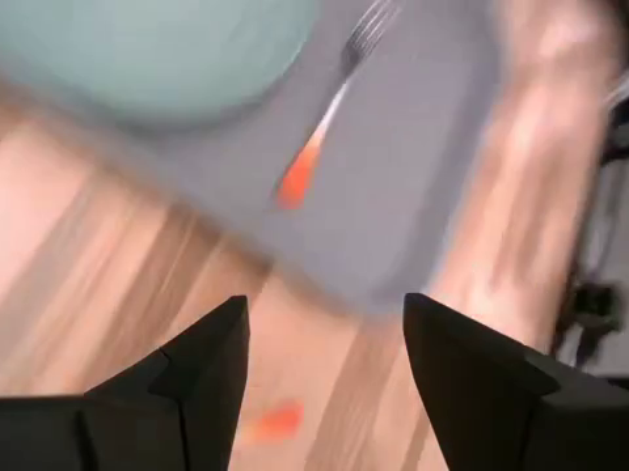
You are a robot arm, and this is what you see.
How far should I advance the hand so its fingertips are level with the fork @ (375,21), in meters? 0.330 m.
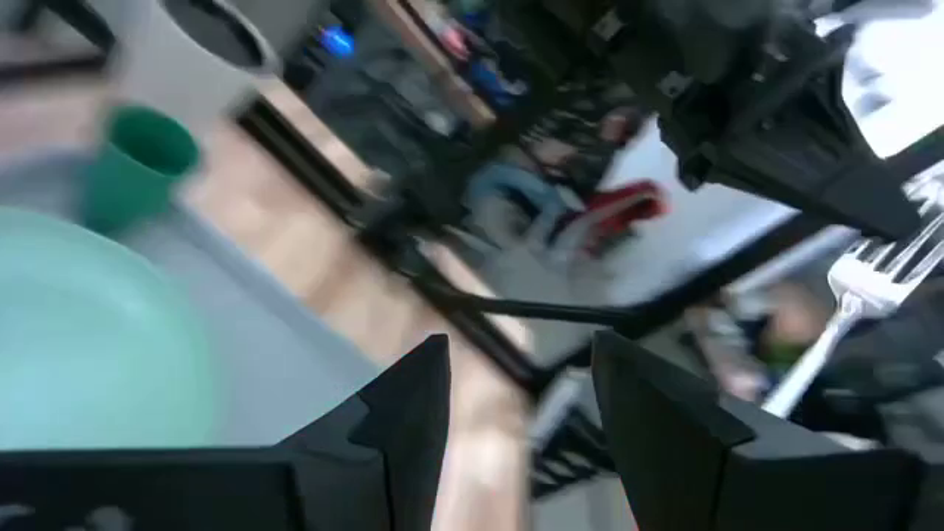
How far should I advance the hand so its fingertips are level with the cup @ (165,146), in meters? 0.337 m.
